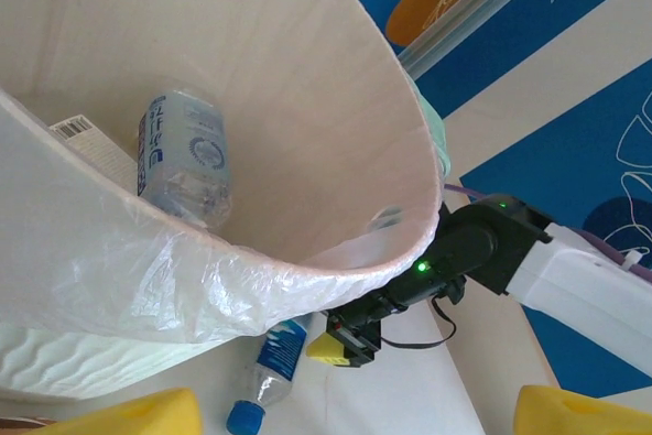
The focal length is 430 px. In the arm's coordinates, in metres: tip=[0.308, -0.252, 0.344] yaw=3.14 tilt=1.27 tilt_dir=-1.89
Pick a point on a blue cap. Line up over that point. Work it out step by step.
Blue cap: pixel (245, 419)
Where the gripper would land: below the image
Error right in the image ≈ 0.138 m
Error up in the image ≈ 0.096 m
Image right, in the arm's axes = (cos(yaw), sin(yaw)) = (cos(3.14), sin(3.14)) = (-1.000, 0.002)
Image up, in the arm's axes = (-sin(yaw), cos(yaw)) = (-0.002, -1.000)
Move = error right × image right + error up × image up = 0.138 × (-1.000, 0.002) + 0.096 × (-0.002, -1.000) = (-0.138, -0.096) m
Target = tip + move = (0.308, -0.252) + (-0.138, -0.096) = (0.170, -0.348) m
Length of the move = √((-0.138)² + (-0.096)²) = 0.168 m
Lined up before the move (within 0.02 m)? 0.168 ≥ 0.02, so no
